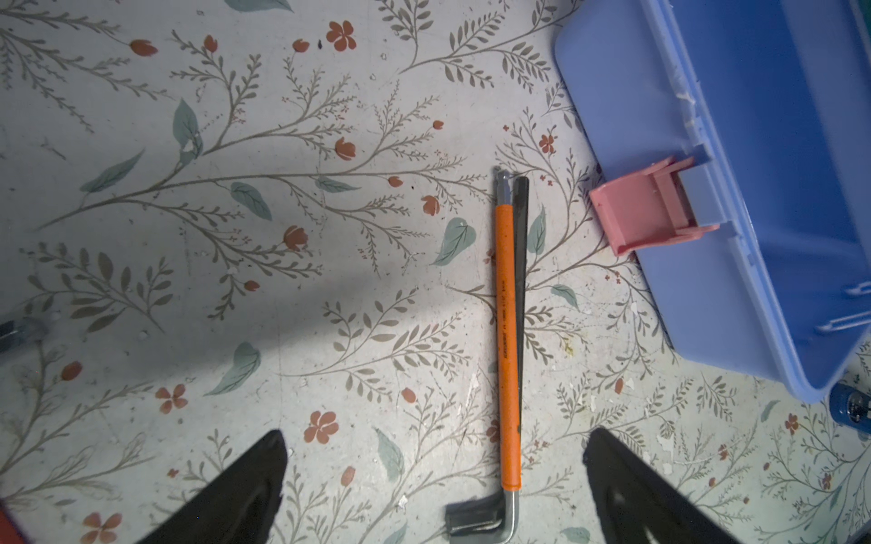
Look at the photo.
Lining up the fingers on the pink latch means moving them 0.136 m to the right and 0.032 m up.
Only counting the approach direction, the pink latch is forward of the fingertip plane by 0.127 m.
Measured along the approach axis, the fingertips are short of the orange-sleeved hex key by 0.088 m.
With respect to the gripper tips, the lateral displacement of the orange-sleeved hex key is 0.045 m to the right.
